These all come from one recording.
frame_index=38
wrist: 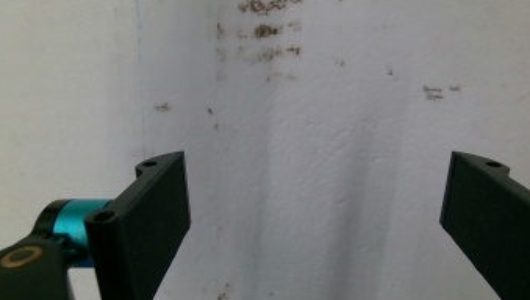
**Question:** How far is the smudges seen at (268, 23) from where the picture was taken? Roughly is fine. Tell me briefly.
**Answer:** Around 158 millimeters.

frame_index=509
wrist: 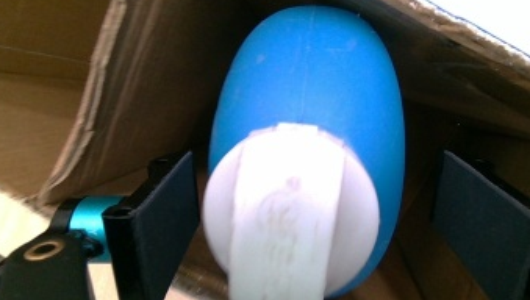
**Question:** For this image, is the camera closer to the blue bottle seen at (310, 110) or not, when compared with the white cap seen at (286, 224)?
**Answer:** nope

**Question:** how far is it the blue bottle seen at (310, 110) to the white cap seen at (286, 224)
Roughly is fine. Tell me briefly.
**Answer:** Estimated: 40 millimeters.

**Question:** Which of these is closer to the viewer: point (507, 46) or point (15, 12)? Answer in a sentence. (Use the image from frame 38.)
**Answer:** I'd say point (507, 46).

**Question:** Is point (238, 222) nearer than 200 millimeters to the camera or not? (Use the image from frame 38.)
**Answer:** yep

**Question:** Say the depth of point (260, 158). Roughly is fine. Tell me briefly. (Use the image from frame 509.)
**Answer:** About 61 millimeters.

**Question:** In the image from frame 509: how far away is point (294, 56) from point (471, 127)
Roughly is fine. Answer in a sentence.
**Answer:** I'd say 168 millimeters.

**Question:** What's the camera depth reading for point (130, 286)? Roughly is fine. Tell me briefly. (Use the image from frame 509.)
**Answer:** 72 millimeters.

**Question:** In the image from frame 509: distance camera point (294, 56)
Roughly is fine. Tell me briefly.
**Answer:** Roughly 101 millimeters.

